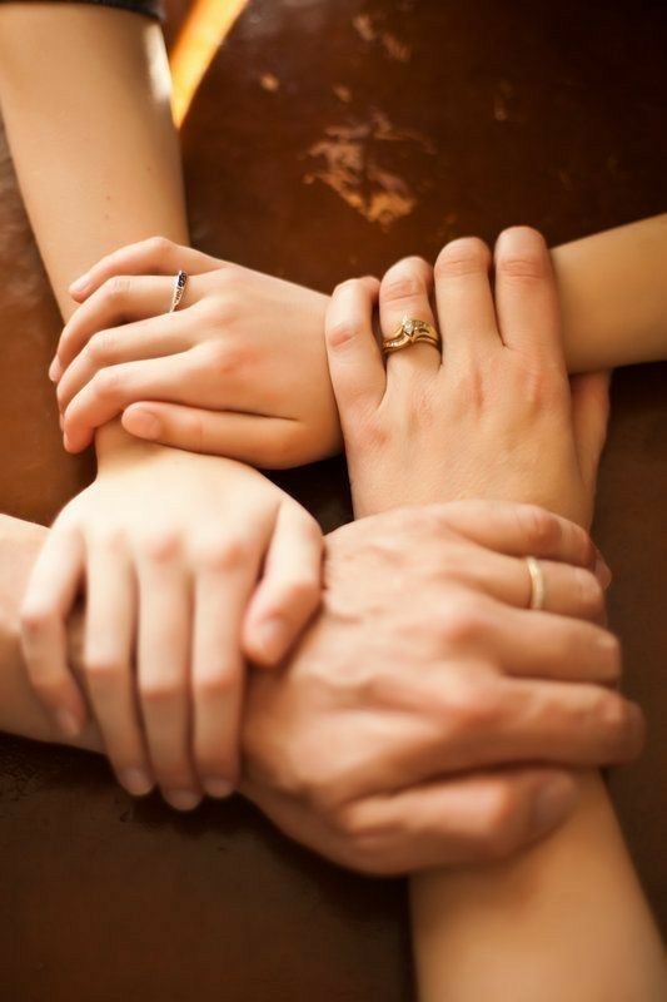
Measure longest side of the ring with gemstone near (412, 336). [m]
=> The longest visible dimension of the ring with gemstone near (412, 336) is 0.019 m.
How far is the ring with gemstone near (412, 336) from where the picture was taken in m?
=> Measured from the camera, the ring with gemstone near (412, 336) is 0.388 m away.
